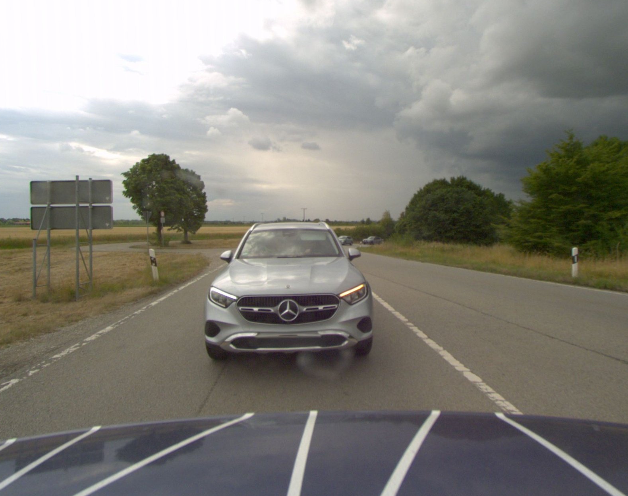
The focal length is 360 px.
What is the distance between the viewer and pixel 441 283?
436 inches

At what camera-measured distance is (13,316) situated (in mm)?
7508

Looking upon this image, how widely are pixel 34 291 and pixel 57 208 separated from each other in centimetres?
305

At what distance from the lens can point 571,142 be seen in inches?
722

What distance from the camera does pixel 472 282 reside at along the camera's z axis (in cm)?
1132

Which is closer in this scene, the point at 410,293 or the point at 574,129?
the point at 410,293

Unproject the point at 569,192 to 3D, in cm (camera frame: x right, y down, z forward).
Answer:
(1264, -276, 1779)

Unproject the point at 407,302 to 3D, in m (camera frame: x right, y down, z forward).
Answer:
(2.04, 1.18, 7.99)

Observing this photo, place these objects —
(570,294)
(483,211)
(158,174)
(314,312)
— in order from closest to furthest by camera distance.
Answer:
(314,312)
(570,294)
(158,174)
(483,211)

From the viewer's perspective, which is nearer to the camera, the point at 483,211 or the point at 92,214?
the point at 92,214

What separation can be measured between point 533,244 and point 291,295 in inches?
762

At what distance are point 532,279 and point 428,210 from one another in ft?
83.9

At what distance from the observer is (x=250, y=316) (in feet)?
11.5

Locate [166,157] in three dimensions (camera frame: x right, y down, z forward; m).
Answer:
(-13.38, -8.21, 32.37)

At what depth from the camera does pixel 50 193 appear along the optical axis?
8.96 meters

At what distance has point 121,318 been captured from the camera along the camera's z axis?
697cm

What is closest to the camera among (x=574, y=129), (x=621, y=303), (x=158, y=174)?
(x=621, y=303)

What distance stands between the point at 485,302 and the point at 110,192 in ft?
30.7

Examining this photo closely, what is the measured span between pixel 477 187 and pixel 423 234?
12862 millimetres

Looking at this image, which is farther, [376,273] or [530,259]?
[530,259]

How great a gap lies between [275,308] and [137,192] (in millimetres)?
31323

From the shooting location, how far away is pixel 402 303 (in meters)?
7.88

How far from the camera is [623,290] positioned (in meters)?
9.34
